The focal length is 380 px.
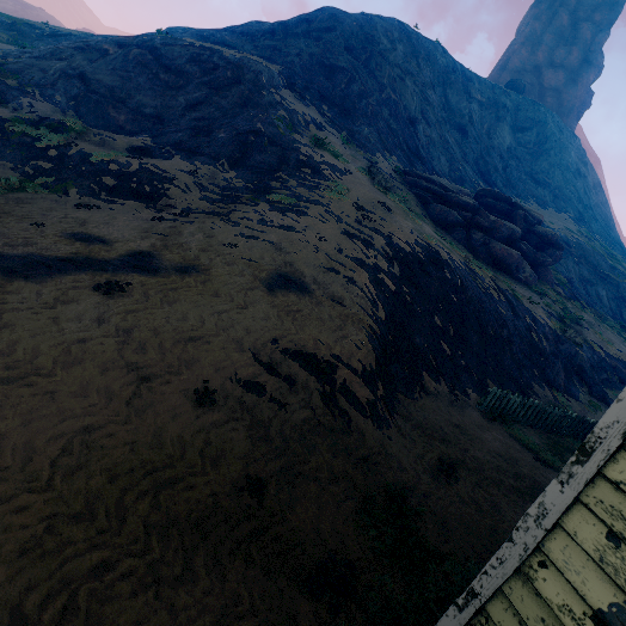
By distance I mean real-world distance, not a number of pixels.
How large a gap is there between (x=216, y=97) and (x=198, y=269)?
1850cm

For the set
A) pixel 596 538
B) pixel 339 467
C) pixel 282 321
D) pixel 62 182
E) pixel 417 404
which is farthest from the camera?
pixel 62 182

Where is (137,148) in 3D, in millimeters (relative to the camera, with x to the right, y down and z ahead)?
(-8998, -8392, 19567)

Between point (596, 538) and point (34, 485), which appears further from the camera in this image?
point (34, 485)

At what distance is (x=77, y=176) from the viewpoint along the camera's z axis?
50.8ft

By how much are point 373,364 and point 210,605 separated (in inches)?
262

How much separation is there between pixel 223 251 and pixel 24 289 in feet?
17.9

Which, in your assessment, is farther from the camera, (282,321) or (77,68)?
(77,68)

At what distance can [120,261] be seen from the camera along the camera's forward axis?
9753 millimetres

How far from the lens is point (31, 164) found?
51.7 feet

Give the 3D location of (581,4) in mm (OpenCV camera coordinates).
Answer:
(46376, -53428, 69472)

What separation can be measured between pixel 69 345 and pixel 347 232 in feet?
36.9

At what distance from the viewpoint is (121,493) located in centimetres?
477

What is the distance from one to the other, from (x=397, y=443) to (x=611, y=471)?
6.82 meters

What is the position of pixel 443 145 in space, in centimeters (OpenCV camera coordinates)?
(1375, -1767, 4142)

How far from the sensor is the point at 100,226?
39.0 ft

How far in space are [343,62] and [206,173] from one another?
2363 centimetres

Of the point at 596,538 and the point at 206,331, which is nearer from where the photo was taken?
the point at 596,538

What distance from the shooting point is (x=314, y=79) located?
33.0 m

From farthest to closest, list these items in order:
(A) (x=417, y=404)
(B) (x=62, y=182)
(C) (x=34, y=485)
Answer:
(B) (x=62, y=182), (A) (x=417, y=404), (C) (x=34, y=485)

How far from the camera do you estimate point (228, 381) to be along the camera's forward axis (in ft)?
24.1

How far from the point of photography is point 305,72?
3298 centimetres

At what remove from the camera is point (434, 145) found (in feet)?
129
